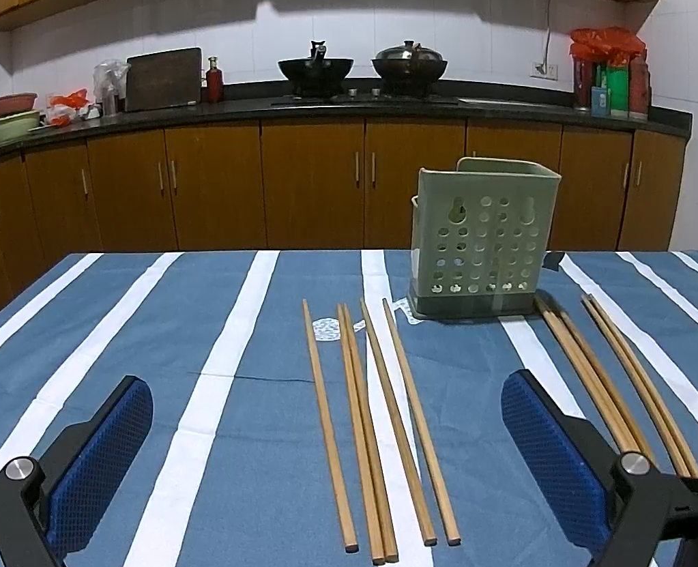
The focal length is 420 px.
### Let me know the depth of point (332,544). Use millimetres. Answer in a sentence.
The depth of point (332,544) is 185mm.

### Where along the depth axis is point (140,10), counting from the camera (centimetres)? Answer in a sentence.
Looking through the camera, point (140,10) is about 158cm away.

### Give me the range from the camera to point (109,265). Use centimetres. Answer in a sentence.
The distance between the lens and point (109,265) is 48cm.

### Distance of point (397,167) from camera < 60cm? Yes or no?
no

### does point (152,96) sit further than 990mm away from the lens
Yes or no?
yes

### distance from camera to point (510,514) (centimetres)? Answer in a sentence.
The depth of point (510,514) is 20cm.

